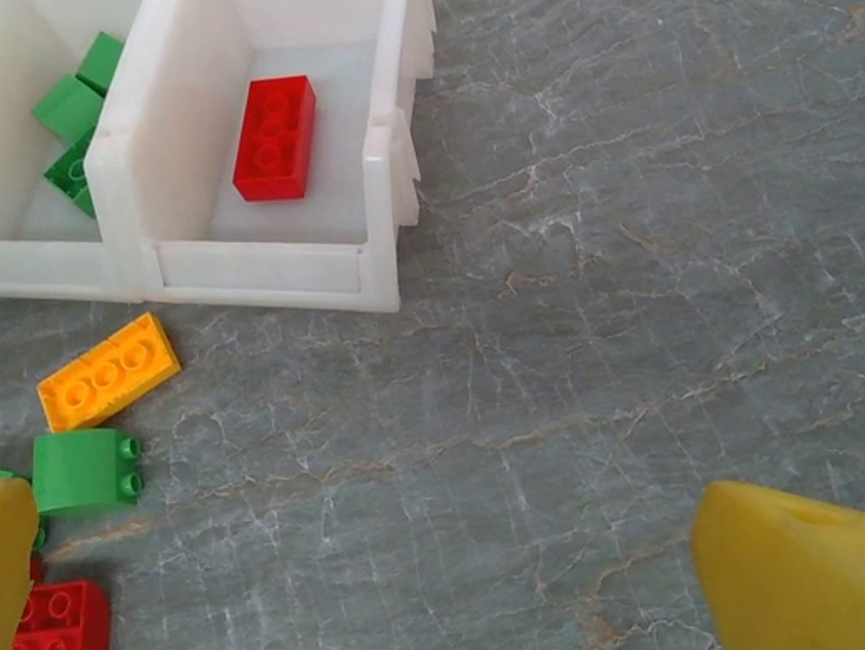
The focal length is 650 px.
Carrying the single red brick located at (273, 136) to the green brick located at (87, 470) means a horizontal move to the left in the frame.
To reach the single red brick located at (273, 136), the orange brick located at (109, 370) would have to move horizontally in the image, toward the right.
Vertical direction in the photo, the single red brick located at (273, 136) to the green brick located at (87, 470): down.
The vertical direction in the picture that takes the orange brick located at (109, 370) to the single red brick located at (273, 136) is up.
